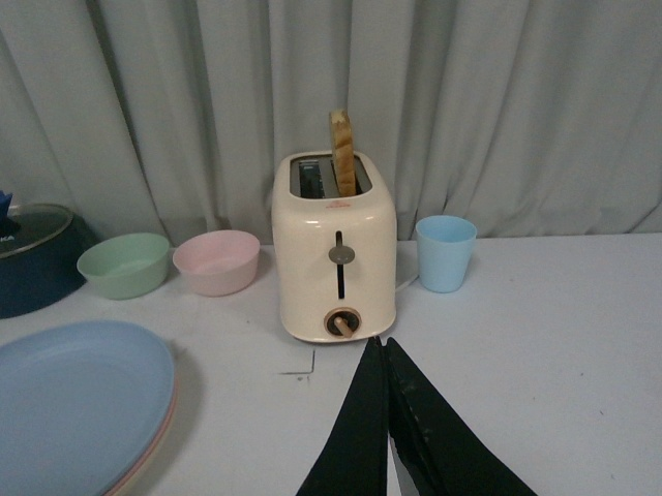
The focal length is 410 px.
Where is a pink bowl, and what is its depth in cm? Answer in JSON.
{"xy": [217, 262], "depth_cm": 61.1}
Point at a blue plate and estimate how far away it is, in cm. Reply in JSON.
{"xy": [86, 386], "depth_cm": 41.2}
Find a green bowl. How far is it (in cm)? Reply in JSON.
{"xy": [129, 273], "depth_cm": 52.7}
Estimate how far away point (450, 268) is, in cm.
52.0
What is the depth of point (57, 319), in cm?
52.3
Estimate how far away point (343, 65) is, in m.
0.505
